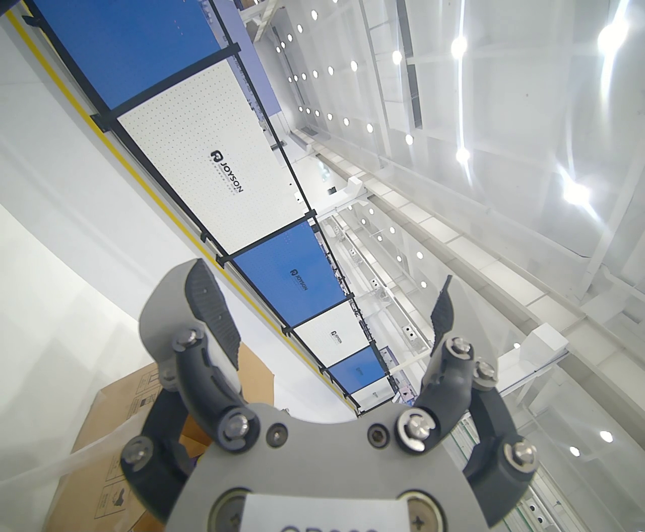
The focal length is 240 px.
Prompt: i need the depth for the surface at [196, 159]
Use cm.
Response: The range from the camera to the surface at [196, 159] is 202.7 cm.

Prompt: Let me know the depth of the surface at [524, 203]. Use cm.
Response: The estimated depth of the surface at [524, 203] from the camera is 790.1 cm.

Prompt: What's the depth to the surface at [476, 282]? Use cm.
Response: Measured from the camera, the surface at [476, 282] is 936.5 cm away.

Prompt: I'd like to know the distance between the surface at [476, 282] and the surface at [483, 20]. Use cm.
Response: The estimated distance from the surface at [483, 20] to the surface at [476, 282] is 842.1 cm.

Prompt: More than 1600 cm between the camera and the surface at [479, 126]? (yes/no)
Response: No

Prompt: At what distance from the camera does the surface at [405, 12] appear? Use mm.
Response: The distance from the camera to the surface at [405, 12] is 8142 mm.

